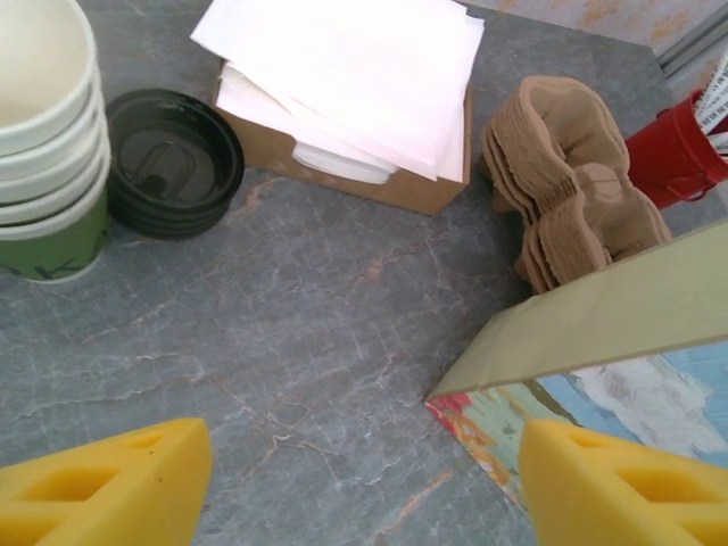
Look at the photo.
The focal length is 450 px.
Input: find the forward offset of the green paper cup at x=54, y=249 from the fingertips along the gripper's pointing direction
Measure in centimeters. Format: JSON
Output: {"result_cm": 14}
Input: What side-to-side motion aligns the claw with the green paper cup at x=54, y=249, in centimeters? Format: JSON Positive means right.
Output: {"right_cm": -16}
